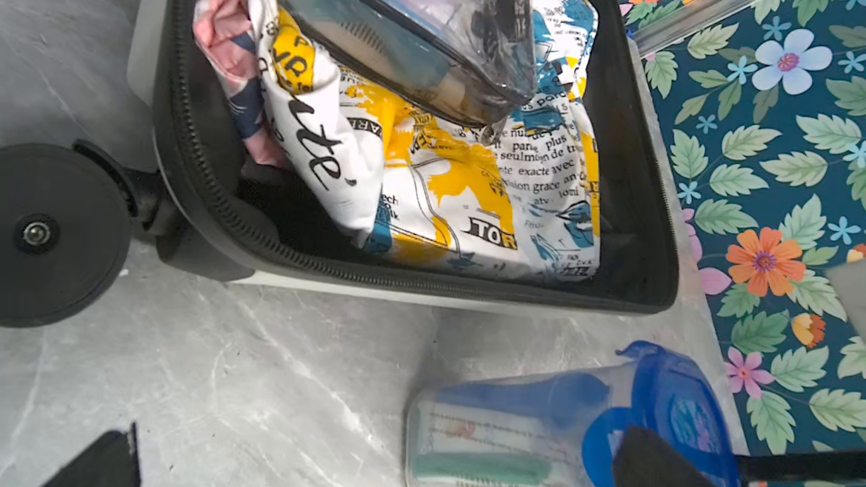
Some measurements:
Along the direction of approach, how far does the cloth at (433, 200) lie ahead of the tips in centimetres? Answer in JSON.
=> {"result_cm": 17}
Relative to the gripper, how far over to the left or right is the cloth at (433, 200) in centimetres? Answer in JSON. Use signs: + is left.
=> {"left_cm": -3}
